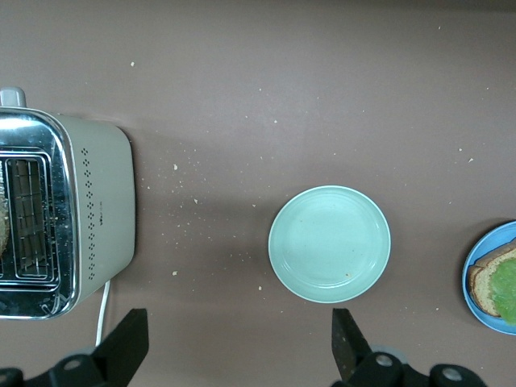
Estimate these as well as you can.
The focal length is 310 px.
I can touch the toaster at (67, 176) with my fingertips by moving 205mm to the left, 68mm up and 186mm forward.
The separation between the fingertips and the blue plate at (330, 235) measures 377mm.
